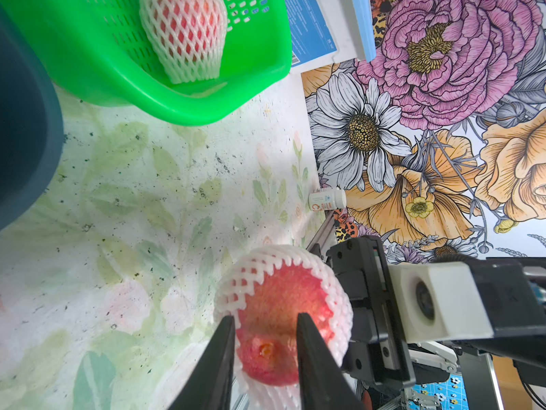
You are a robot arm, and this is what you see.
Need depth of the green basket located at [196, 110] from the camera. 13 cm or so.
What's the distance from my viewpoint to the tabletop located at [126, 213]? Roughly 18 cm from the viewpoint.
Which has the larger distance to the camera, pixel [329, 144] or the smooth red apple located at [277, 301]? Pixel [329, 144] is further away.
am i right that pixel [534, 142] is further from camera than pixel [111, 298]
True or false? true
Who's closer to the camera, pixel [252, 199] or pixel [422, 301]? It's pixel [422, 301].
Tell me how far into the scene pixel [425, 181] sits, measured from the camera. Close to 63 cm.
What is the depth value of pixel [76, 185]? Close to 15 cm.
